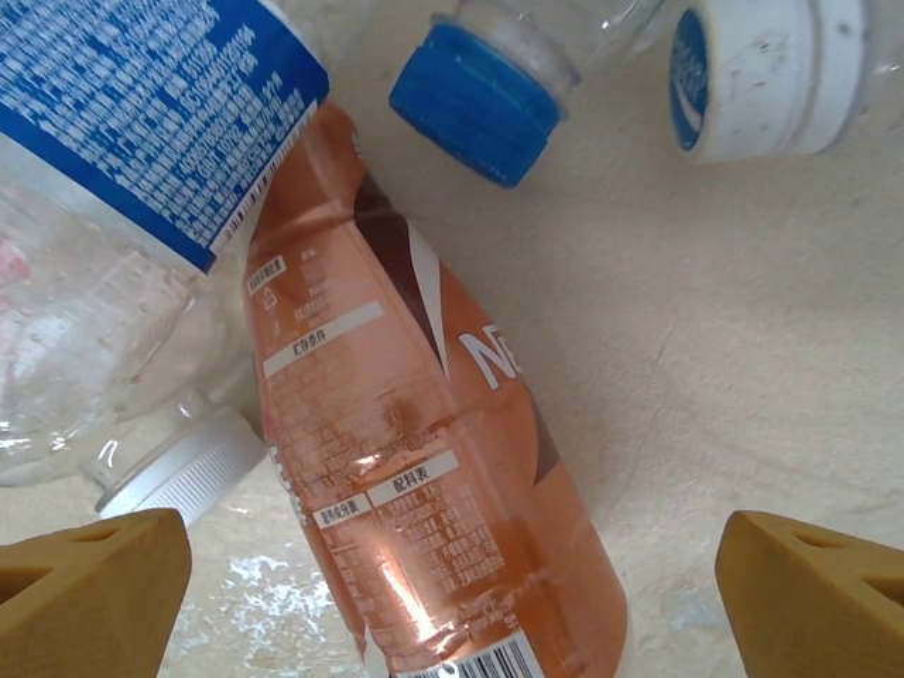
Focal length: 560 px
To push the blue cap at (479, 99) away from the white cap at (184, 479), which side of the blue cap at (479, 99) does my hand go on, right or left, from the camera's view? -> Left
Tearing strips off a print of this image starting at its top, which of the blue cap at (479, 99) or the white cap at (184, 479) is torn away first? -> The blue cap
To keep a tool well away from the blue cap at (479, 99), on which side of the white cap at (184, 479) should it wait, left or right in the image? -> Left
